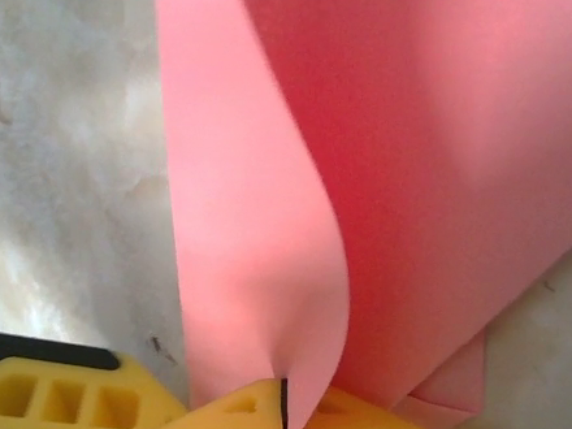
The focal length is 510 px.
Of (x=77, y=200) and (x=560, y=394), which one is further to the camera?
(x=77, y=200)

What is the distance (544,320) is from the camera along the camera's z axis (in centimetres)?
6.7

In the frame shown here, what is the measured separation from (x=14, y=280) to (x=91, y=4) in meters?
0.15

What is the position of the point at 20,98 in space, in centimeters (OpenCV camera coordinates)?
(-9.2, -4.0, 17.6)

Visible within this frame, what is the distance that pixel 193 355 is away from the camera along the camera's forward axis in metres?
0.11

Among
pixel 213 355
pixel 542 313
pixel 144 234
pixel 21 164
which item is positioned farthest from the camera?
pixel 21 164

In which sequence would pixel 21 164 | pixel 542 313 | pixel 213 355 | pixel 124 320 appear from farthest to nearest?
pixel 21 164, pixel 124 320, pixel 213 355, pixel 542 313

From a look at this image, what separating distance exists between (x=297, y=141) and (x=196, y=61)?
0.02 meters

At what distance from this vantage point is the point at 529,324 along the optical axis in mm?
68

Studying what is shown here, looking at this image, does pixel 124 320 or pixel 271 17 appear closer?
pixel 271 17

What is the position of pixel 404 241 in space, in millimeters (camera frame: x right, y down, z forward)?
(17, 4, 74)

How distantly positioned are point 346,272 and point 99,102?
92mm

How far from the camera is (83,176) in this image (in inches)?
6.09

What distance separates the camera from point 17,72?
17.2cm

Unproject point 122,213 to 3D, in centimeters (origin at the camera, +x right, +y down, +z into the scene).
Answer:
(-4.5, 0.0, 14.2)

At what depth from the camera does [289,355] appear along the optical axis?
0.09 meters

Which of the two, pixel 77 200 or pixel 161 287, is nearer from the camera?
pixel 161 287

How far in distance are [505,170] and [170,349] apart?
4.23 inches

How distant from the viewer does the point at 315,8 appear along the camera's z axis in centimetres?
7.1

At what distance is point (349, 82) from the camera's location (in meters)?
0.07

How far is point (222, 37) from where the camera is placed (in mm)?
79

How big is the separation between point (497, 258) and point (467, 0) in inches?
1.26
